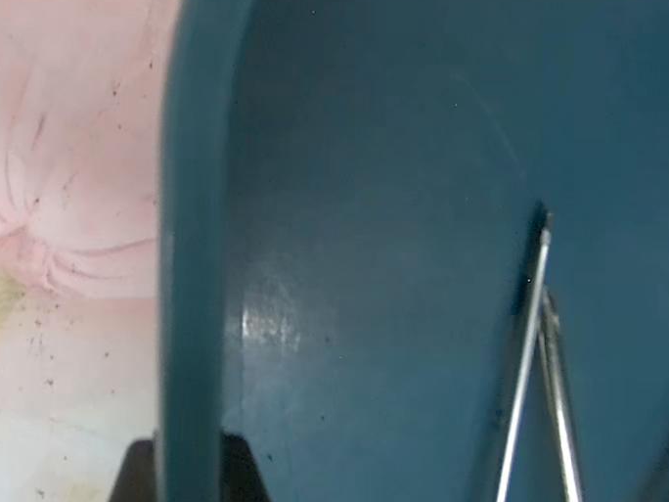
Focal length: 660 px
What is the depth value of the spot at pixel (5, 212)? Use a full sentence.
In camera coordinates, the spot at pixel (5, 212) has a depth of 17.5cm.
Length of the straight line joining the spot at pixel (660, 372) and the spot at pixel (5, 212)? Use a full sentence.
From the spot at pixel (660, 372) to the spot at pixel (5, 212) it is 16.7cm.
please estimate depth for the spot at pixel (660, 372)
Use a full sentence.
Along the camera's viewing axis, the spot at pixel (660, 372) is 17.7cm out.
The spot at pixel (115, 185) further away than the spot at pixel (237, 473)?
Yes.
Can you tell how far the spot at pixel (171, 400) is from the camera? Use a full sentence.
By my estimate, the spot at pixel (171, 400) is 7.0cm from the camera.
